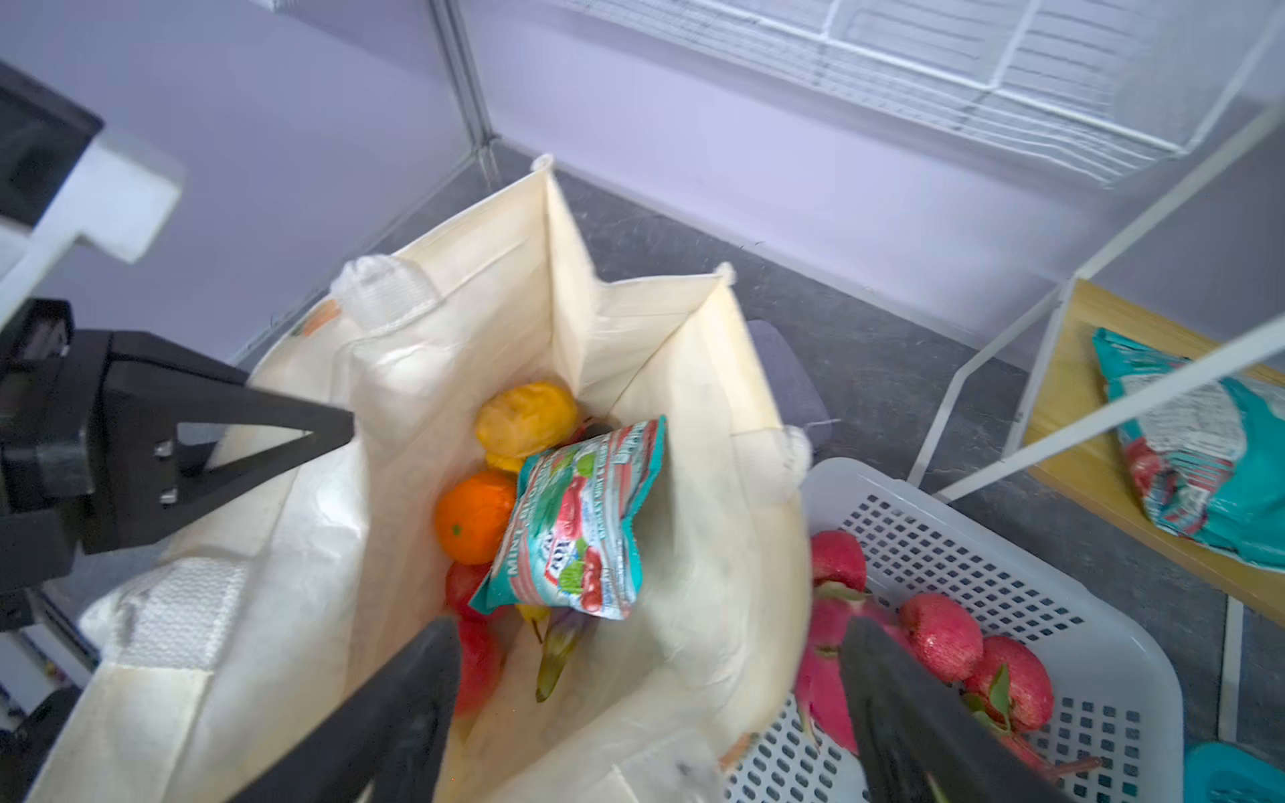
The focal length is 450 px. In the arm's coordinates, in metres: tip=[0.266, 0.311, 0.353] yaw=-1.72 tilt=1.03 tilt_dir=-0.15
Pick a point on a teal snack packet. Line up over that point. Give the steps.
Teal snack packet: pixel (569, 561)
Spot straight below the gripper: (642, 673)
Offset right in the picture ~ -0.047 m
Offset up in the picture ~ 0.058 m
Picture right, in the arm's axes = (cos(yaw), sin(yaw)) = (cos(-1.72), sin(-1.72)) = (-0.149, -0.989)
Picture up, in the arm's axes = (-sin(yaw), cos(yaw)) = (0.989, -0.149)
Move = offset right * picture right + offset up * picture up = -0.047 * (-0.149, -0.989) + 0.058 * (0.989, -0.149) = (0.064, 0.038) m
Target = tip + move = (0.266, 0.311) + (0.064, 0.038) = (0.330, 0.349) m
Distance to move = sqrt(0.064**2 + 0.038**2) = 0.074 m
Lined up before the move (within 0.02 m)? 0.074 >= 0.02, so no
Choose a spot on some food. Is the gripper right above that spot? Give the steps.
Food: pixel (475, 508)
Spot straight below the gripper: (642, 673)
Offset right in the picture ~ -0.129 m
Offset up in the picture ~ 0.104 m
Picture right, in the arm's axes = (cos(yaw), sin(yaw)) = (cos(-1.72), sin(-1.72)) = (-0.149, -0.989)
Picture up, in the arm's axes = (-sin(yaw), cos(yaw)) = (0.989, -0.149)
Move = offset right * picture right + offset up * picture up = -0.129 * (-0.149, -0.989) + 0.104 * (0.989, -0.149) = (0.122, 0.112) m
Target = tip + move = (0.266, 0.311) + (0.122, 0.112) = (0.388, 0.423) m
Distance to move = sqrt(0.122**2 + 0.112**2) = 0.166 m
Lined up (within 0.02 m)? 0.166 >= 0.02, so no
